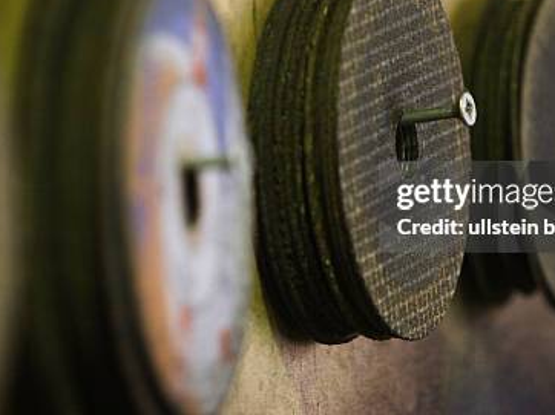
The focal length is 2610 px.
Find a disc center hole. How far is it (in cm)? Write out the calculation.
Position in the image: (190, 195)
Opposite edges: (187, 166), (192, 228)
Span in the image = sqrt((192 - 187)^2 + (228 - 166)^2) = 62 px
True span: about 1.7 cm
Distance = focal length * true span / span in the image = 2610 * 1.7 / 62 = 71.6 cm
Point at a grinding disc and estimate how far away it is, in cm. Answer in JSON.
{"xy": [354, 152], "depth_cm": 80.4}
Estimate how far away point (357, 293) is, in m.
0.807
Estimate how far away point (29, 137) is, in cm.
67.8
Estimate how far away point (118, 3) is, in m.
0.693
